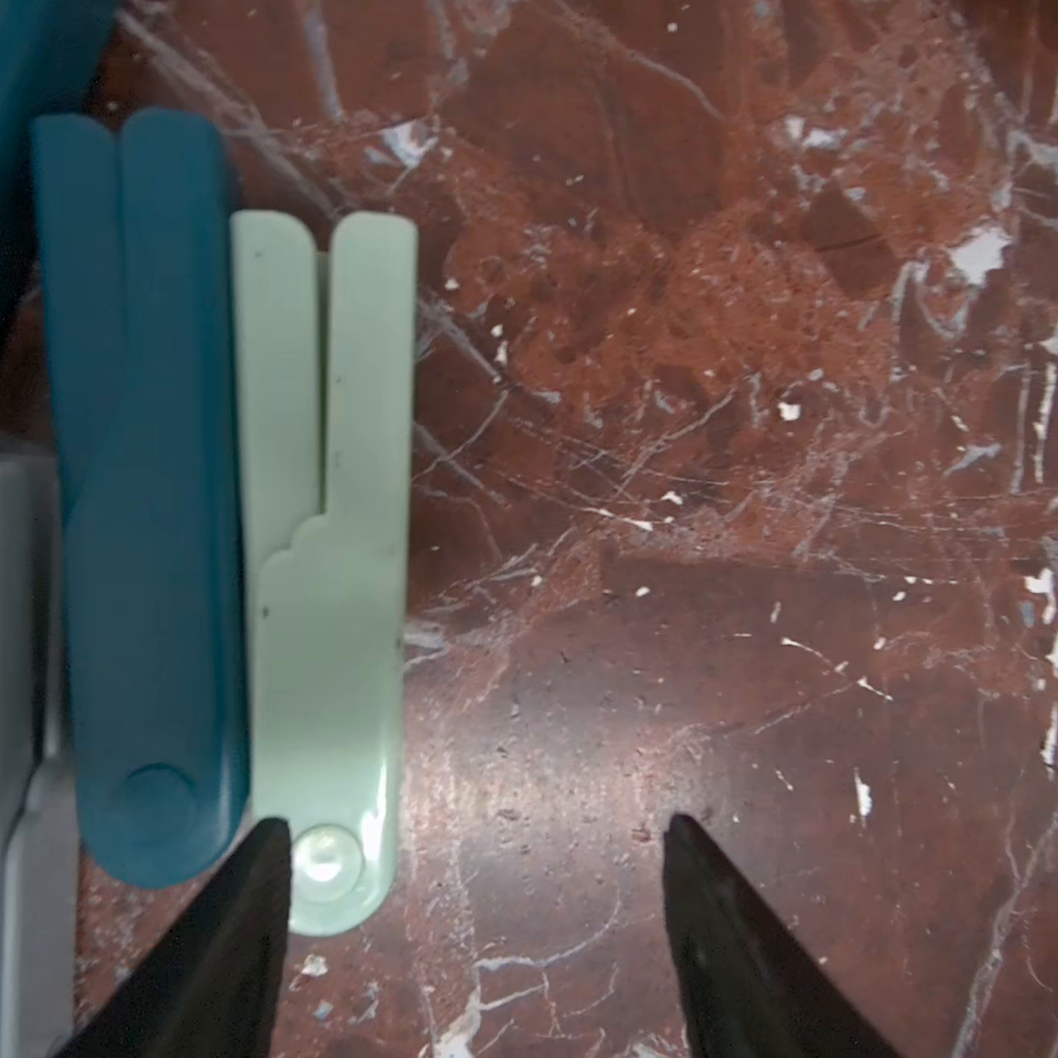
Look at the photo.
Sorting the image centre and the mint pliers at pixel (x=325, y=545) by x descending, which comes first, the object or the centre?
Answer:
The centre
If the photo were rotated 180 degrees, would the teal pliers at pixel (x=140, y=488) be to the left or right of the mint pliers at pixel (x=325, y=545)?
Answer:
Right
